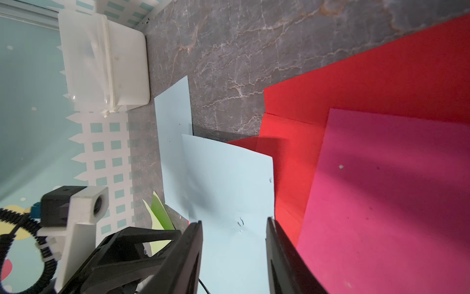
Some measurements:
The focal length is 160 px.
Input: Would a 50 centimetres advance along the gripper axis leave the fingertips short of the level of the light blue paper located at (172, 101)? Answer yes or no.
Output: no
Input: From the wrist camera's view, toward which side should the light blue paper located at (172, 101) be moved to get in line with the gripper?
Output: right
